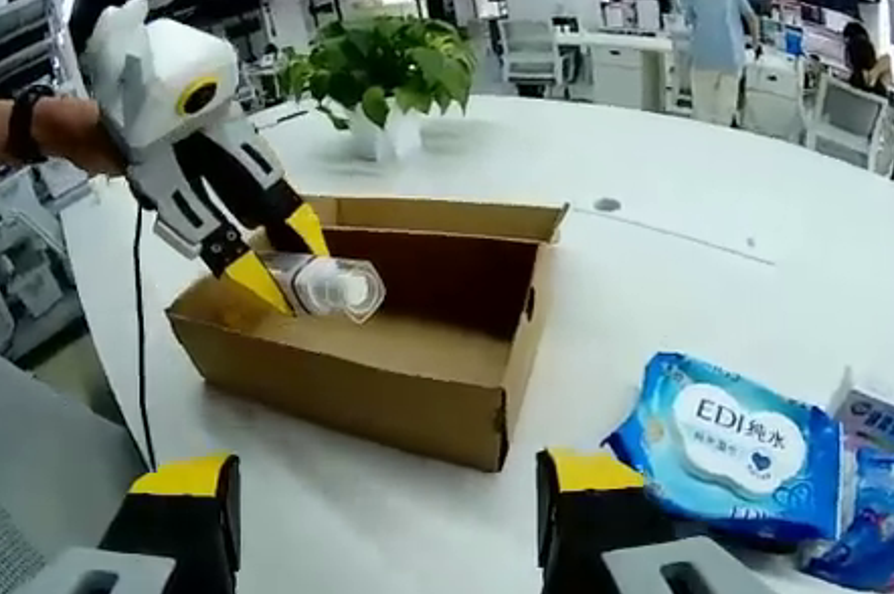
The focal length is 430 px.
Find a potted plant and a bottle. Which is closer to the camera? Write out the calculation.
Potted plant: pixel (381, 71), depth ≈ 69.4 cm
Bottle: pixel (324, 287), depth ≈ 22.7 cm
Compare the depths: 22.7 < 69.4
Closer: bottle
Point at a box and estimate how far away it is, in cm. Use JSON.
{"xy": [427, 380], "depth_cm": 23.2}
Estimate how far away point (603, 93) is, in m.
2.708
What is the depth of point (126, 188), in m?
1.224
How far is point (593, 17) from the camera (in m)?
4.244
